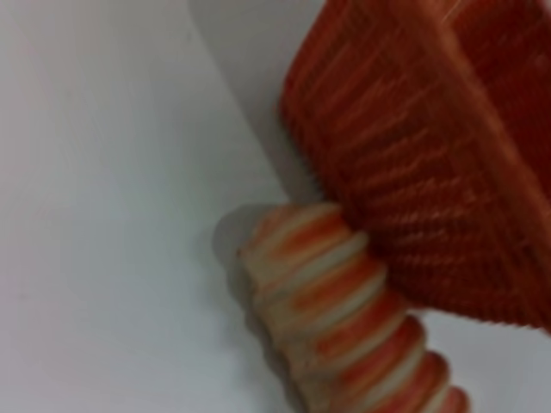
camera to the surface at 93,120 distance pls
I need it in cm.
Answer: 20.7
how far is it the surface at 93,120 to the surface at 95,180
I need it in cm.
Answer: 2.6
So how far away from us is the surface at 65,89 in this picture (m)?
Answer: 0.204
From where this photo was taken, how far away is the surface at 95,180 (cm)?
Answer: 19.9
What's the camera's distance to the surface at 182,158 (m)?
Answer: 0.229
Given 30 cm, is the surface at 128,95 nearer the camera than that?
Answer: yes
